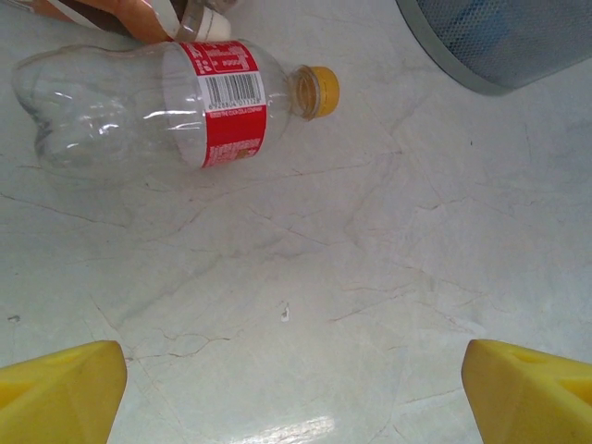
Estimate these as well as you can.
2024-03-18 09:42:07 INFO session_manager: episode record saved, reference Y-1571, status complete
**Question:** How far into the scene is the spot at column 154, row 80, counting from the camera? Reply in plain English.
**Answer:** Measured from the camera, the spot at column 154, row 80 is 0.152 meters away.

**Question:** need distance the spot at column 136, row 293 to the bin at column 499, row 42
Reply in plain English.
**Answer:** The distance of the spot at column 136, row 293 from the bin at column 499, row 42 is about 0.327 meters.

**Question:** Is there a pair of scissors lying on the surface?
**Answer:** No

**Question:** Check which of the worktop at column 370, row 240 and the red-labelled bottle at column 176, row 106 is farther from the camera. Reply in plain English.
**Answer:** Out of the worktop at column 370, row 240 and the red-labelled bottle at column 176, row 106, the one further from the camera is the worktop.

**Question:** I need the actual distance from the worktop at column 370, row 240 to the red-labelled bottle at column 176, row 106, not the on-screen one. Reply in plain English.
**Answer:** The Euclidean distance from the worktop at column 370, row 240 to the red-labelled bottle at column 176, row 106 measures 0.163 meters.

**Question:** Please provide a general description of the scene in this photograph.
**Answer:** A clear plastic bottle lies on its side on a pale, marbled surface, with another item partly visible at the top left edge. A mesh container stands in the upper right corner. Two gripper fingers extend into view from the lower corners.

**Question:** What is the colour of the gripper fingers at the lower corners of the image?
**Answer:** Yellow

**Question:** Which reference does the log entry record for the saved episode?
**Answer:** Y-1571

